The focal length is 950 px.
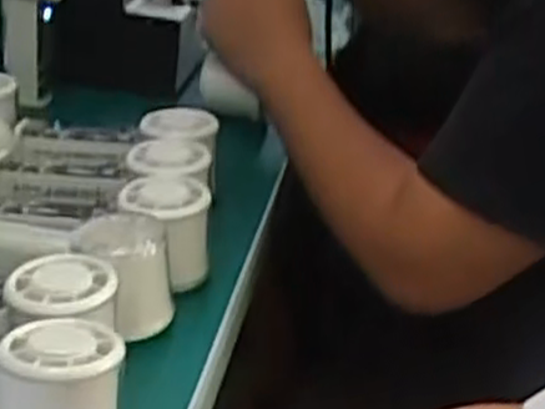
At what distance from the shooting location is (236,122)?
827 mm

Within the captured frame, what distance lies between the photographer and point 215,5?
2.695 feet

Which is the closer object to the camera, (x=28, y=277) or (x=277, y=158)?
(x=28, y=277)

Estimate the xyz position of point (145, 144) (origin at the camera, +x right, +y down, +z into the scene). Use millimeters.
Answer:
(-89, -43, 667)

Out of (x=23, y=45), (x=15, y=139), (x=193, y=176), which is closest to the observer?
(x=193, y=176)

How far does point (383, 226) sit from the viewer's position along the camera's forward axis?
25.93 inches

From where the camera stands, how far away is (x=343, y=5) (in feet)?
4.11

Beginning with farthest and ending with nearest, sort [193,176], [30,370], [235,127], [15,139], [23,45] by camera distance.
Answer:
[23,45]
[235,127]
[15,139]
[193,176]
[30,370]

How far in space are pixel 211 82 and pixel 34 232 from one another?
0.31 meters

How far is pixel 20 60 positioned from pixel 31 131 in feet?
0.86

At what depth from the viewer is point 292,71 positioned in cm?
97.0

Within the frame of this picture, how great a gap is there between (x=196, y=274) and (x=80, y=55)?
41.8cm

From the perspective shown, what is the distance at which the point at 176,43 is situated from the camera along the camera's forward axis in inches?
39.20

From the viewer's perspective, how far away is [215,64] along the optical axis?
0.85 m

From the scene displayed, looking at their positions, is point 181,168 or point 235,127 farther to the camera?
point 235,127

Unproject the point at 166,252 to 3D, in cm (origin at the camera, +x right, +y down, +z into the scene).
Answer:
(-6.1, 2.8, 55.2)

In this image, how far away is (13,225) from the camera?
577 millimetres

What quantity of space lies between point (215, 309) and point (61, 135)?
193 millimetres

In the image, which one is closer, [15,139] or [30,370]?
[30,370]

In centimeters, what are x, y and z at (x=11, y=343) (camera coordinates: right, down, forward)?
(-12.0, 6.4, 44.0)

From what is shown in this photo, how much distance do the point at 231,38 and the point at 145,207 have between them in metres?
0.34

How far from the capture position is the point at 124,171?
2.104ft

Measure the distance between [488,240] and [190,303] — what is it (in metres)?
0.20
